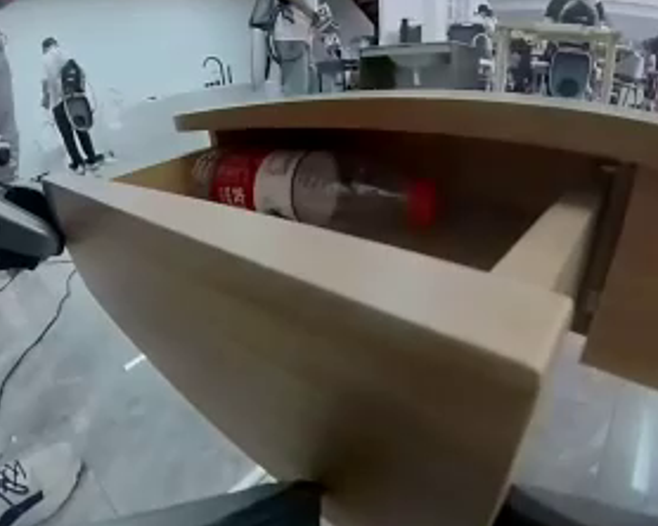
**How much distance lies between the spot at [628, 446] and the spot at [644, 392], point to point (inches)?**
~5.6 inches

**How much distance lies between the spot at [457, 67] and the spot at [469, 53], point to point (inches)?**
~7.2 inches

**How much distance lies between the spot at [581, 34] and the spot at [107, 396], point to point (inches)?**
~61.3 inches

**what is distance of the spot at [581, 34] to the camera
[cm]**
~84.1 centimetres

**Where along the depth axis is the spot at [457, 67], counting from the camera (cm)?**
~218.0 centimetres

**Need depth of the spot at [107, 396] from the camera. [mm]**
~647 millimetres

